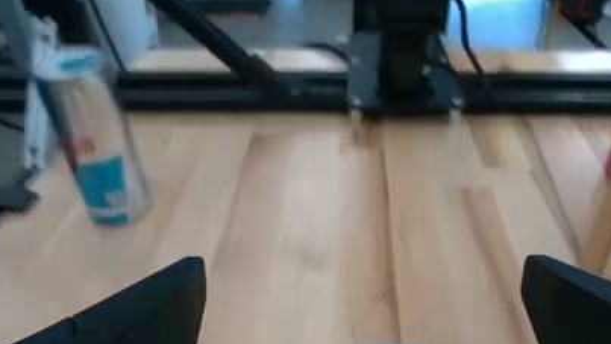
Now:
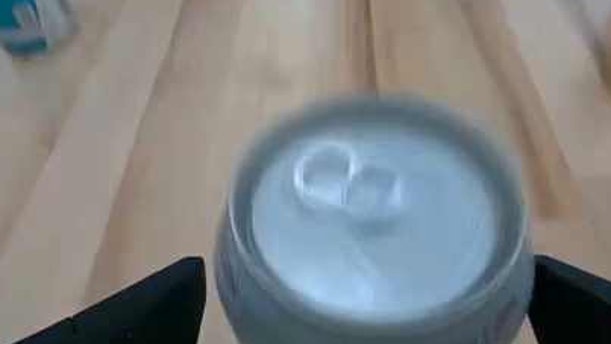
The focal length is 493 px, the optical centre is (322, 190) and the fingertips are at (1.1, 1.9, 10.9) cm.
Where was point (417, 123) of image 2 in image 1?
out of view
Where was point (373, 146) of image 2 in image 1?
out of view
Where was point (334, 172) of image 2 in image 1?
out of view
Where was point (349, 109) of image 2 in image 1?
out of view
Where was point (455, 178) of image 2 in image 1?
out of view
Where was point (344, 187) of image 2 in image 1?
out of view
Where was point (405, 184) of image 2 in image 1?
out of view
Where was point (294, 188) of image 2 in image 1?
out of view
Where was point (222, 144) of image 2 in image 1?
[266, 316]
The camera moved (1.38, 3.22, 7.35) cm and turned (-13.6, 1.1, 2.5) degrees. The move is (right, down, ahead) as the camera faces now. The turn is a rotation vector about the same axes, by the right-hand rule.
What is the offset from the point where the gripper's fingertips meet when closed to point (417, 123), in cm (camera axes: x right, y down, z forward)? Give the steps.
Match in image 1: out of view, so can't triangulate
Depth by eye ≈ 10.1 cm
Right of the camera = (x − centre x) × depth ÷ focal length = (417 − 322) × 10.1 ÷ 493 = 1.9 cm
Down from the camera = (y − centre y) × depth ÷ focal length = (123 − 190) × 10.1 ÷ 493 = -1.4 cm
Offset = (right, down, depth) − fingertips = (1.9, -1.4, 10.1) − (1.1, 1.9, 10.9) = (0.8, -3.3, -0.8) cm
Between the fingers? no
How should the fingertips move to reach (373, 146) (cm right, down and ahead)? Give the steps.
Match in image 1: out of view, so can't triangulate
Depth by eye ≈ 9.8 cm
Right of the camera = (x − centre x) × depth ÷ focal length = (373 − 322) × 9.8 ÷ 493 = 1.0 cm
Down from the camera = (y − centre y) × depth ÷ focal length = (146 − 190) × 9.8 ÷ 493 = -0.9 cm
Offset = (right, down, depth) − fingertips = (1.0, -0.9, 9.8) − (1.1, 1.9, 10.9) = (-0.1, -2.8, -1.1) cm
Between the fingers? no
